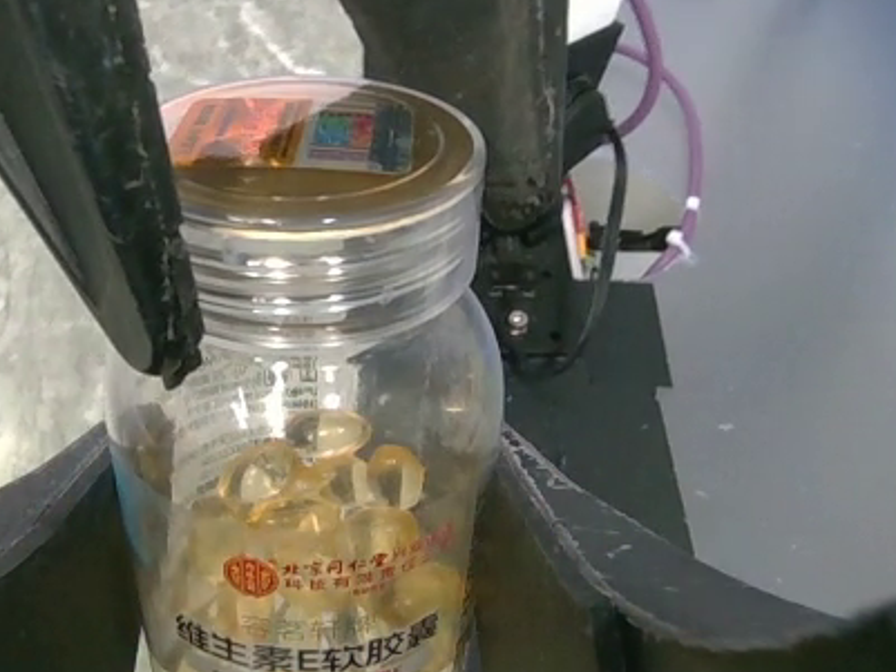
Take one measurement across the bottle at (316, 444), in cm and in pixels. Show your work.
Actual size: about 4.7 cm
Opposite edges: (112, 444), (497, 444)
Size in pixels = 497 - 112 = 385 px
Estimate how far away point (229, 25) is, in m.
0.608
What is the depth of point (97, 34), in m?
0.068
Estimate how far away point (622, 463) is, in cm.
41.3
